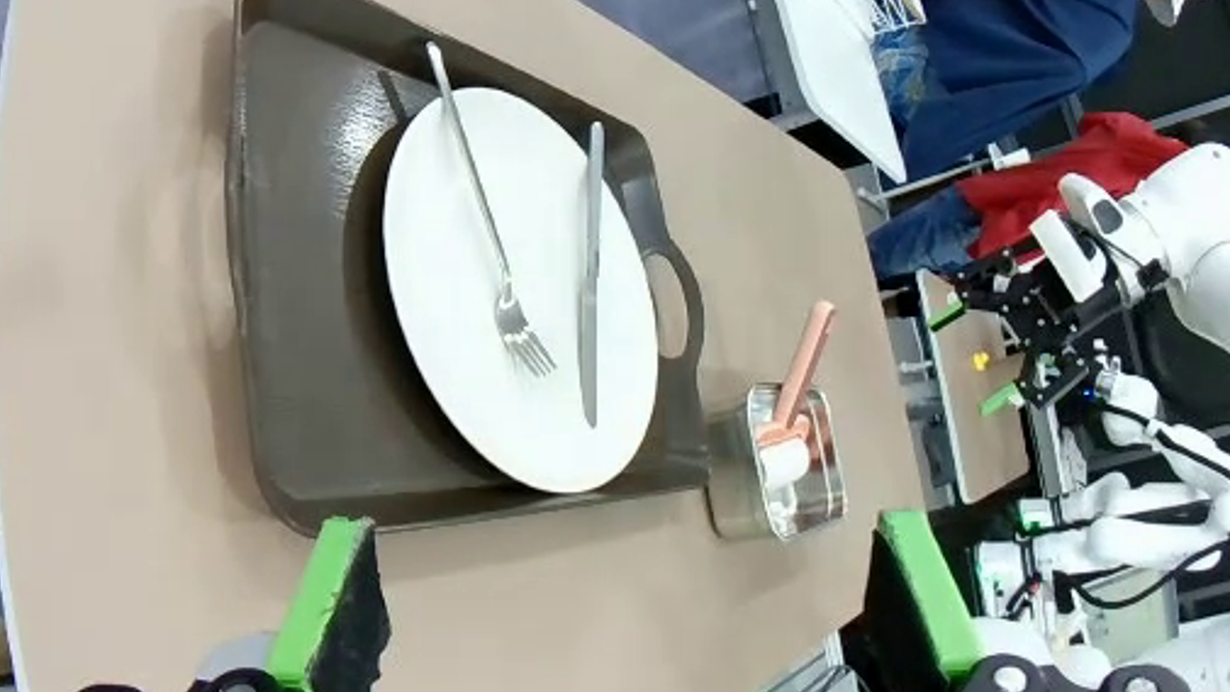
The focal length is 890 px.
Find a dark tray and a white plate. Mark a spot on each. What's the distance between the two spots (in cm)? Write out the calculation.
Dark tray: at (349, 430), depth: about 41.1 cm
White plate: at (515, 417), depth: about 50.1 cm
Gap in the image plane: about 7.1 cm
Depth gap = 50.1 - 41.1 = 9.0 cm
Straight-line distance = sqrt(gap in the image plane^2 + depth gap^2) = sqrt(7.1^2 + 9.0^2) = 11.5 cm
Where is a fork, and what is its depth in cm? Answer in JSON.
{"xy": [522, 339], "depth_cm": 52.1}
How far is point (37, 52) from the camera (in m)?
0.31
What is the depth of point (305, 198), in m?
0.43
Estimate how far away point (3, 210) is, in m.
0.29
